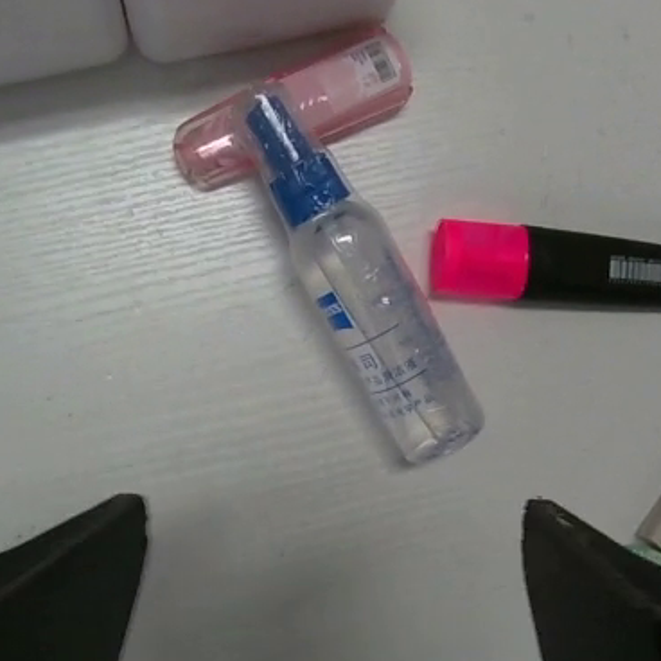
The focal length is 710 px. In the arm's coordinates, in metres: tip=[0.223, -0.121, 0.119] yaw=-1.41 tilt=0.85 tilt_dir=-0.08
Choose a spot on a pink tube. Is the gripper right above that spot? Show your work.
Pink tube: at (356, 87)
Where the gripper would land: (264, 460)
Offset right in the image ~ 0.030 m
Offset up in the image ~ 0.128 m
Image right, in the arm's axes = (cos(yaw), sin(yaw)) = (cos(-1.41), sin(-1.41)) = (0.160, -0.987)
Image up, in the arm's axes = (-sin(yaw), cos(yaw)) = (0.987, 0.160)
Move = offset right * image right + offset up * image up = 0.030 * (0.160, -0.987) + 0.128 * (0.987, 0.160) = (0.131, -0.009) m
Goal = tip + move = (0.223, -0.121) + (0.131, -0.009) = (0.354, -0.130) m
Distance to move = sqrt(0.131**2 + (-0.009)**2) = 0.131 m
Lined up (within 0.02 m)? 0.131 >= 0.02, so no
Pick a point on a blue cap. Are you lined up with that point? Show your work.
Blue cap: at (308, 184)
Where the gripper would land: (264, 460)
Offset right in the image ~ 0.010 m
Offset up in the image ~ 0.091 m
Image right, in the arm's axes = (cos(yaw), sin(yaw)) = (cos(-1.41), sin(-1.41)) = (0.160, -0.987)
Image up, in the arm's axes = (-sin(yaw), cos(yaw)) = (0.987, 0.160)
Move = offset right * image right + offset up * image up = 0.010 * (0.160, -0.987) + 0.091 * (0.987, 0.160) = (0.091, 0.005) m
Goal = tip + move = (0.223, -0.121) + (0.091, 0.005) = (0.314, -0.116) m
Distance to move = sqrt(0.091**2 + 0.005**2) = 0.091 m
Lined up (within 0.02 m)? 0.091 >= 0.02, so no
